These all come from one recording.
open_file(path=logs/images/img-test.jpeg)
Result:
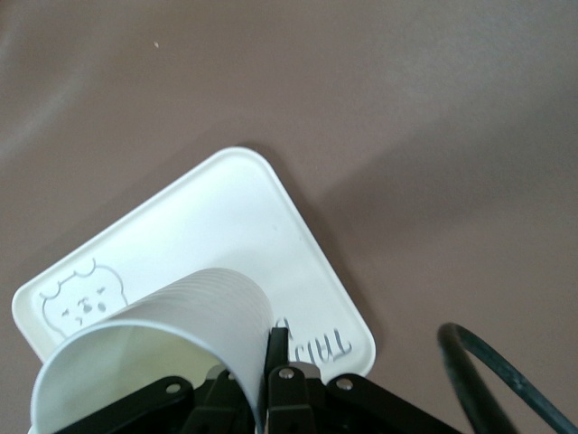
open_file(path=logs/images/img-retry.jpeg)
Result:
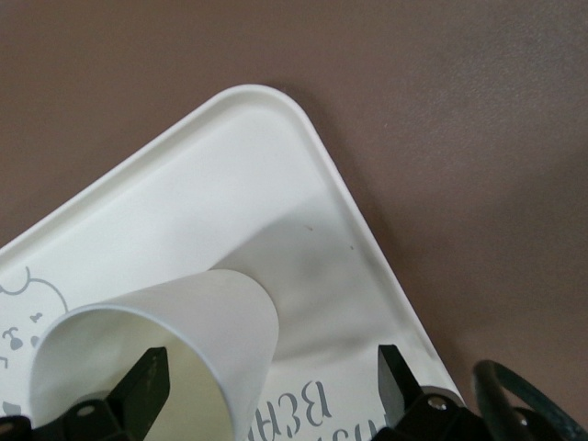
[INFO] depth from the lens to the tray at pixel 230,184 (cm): 18.3
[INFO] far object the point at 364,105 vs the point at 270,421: point at 270,421
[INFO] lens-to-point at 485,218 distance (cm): 16.0
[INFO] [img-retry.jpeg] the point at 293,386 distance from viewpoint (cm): 18.8
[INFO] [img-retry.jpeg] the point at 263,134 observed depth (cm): 17.6
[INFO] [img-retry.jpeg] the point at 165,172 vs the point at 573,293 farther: point at 165,172
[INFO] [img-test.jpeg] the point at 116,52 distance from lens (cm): 28.8
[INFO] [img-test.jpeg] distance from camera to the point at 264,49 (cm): 26.8
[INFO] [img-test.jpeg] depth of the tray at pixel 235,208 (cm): 29.4
